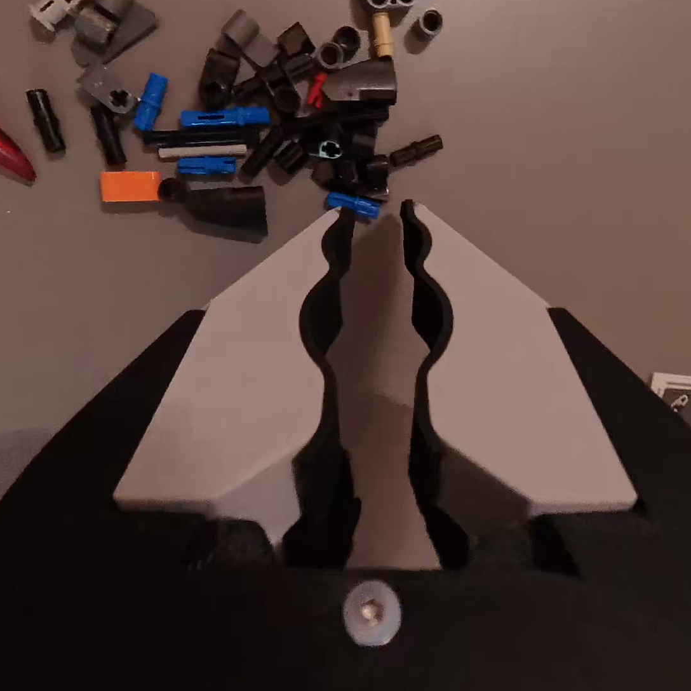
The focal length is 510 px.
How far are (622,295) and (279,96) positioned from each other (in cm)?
13.3

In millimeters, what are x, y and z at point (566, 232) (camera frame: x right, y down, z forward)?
(75, -40, 164)

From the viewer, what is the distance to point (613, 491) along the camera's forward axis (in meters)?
0.066

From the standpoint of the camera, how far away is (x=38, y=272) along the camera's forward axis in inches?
5.88

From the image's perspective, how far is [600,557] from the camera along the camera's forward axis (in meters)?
0.061

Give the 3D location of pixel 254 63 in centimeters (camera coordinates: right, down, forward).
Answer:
(-2.6, -8.1, 13.5)

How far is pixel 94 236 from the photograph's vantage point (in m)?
0.148

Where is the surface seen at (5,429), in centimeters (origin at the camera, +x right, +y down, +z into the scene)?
(-9.8, 2.1, 16.3)

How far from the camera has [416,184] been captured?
0.502 feet

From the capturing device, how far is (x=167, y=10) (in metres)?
0.130

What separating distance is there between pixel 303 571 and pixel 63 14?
144 millimetres

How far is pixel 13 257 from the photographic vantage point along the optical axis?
147mm

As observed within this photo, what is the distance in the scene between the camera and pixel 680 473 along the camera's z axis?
68 millimetres

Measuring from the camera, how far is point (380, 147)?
149 millimetres

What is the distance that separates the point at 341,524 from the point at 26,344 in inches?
4.46

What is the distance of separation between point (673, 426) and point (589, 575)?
28mm
